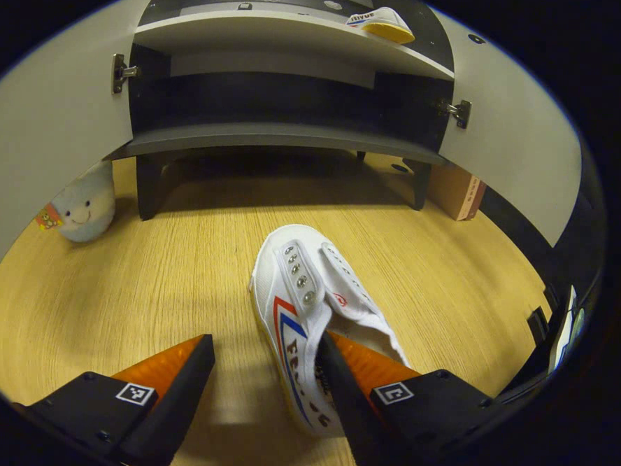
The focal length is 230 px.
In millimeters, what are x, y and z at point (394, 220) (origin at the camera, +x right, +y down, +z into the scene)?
(140, -23, 352)

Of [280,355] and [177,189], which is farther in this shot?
[177,189]

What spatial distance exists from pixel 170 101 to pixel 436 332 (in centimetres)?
60.6

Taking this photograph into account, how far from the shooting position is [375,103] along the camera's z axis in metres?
0.463

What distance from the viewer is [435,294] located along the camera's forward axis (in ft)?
0.802

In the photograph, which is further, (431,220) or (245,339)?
(431,220)

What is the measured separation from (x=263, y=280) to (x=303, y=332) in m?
0.056

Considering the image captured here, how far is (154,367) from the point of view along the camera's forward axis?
74 mm

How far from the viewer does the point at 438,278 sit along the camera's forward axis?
0.879 feet

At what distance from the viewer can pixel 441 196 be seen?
0.441m

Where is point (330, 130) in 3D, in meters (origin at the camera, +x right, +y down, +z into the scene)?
(0.035, -0.166, 0.292)

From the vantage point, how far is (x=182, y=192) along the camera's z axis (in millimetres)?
304

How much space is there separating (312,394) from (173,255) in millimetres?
208

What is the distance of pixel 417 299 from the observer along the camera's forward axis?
0.760 feet

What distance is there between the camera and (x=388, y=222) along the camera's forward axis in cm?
34.4

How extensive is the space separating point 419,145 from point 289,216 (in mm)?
289

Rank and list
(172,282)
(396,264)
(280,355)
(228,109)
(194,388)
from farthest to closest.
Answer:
(228,109)
(396,264)
(172,282)
(280,355)
(194,388)

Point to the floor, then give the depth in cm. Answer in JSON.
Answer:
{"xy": [154, 278], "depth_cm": 18.1}
